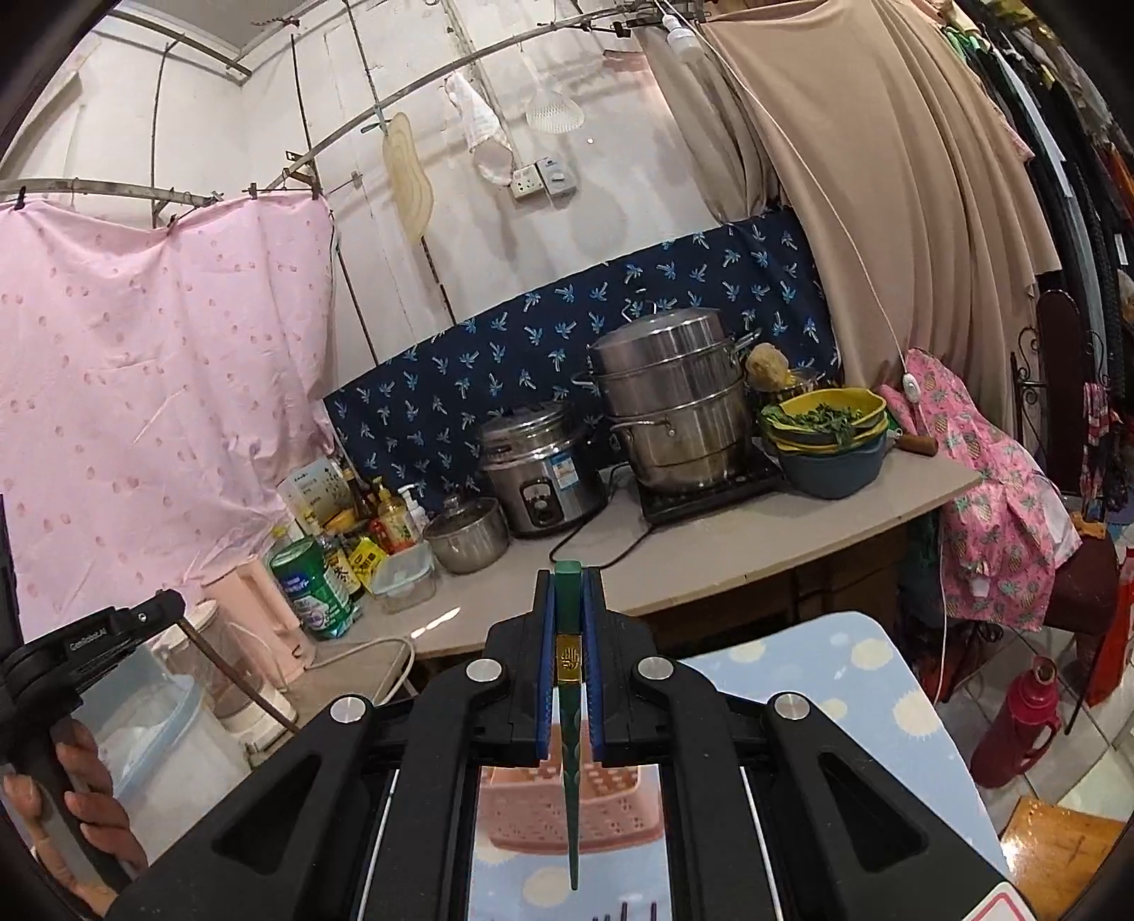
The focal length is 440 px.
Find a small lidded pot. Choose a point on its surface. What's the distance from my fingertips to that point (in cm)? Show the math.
Where the fingertips would meet: at (573, 597), depth ≈ 12.9 cm
Small lidded pot: at (468, 533), depth ≈ 91.0 cm
Ahead = object depth − fingertip depth = 91.0 − 12.9 = 78.1 cm
Right of the fingertips ≈ -21.5 cm
Down from the fingertips ≈ 8.5 cm
Distance = √(ahead² + right² + down²) = √(78.1² + (-21.5)² + 8.5²) = 81.5 cm
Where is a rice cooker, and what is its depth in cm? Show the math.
Position in the image: (541, 473)
Edge pixels: (494, 487), (583, 453)
Size in pixels = √((583 − 494)² + (487 − 453)²) = 95 px
Physical size ≈ 20.9 cm
Depth = focal length × physical size ÷ size in pixels = 440 × 20.9 ÷ 95 = 96.8 cm
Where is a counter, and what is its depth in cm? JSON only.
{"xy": [709, 550], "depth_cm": 70.0}
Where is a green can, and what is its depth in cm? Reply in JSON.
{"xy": [309, 585], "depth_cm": 78.6}
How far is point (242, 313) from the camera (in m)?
0.849
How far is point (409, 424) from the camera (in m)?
1.214
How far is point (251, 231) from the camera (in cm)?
82.1
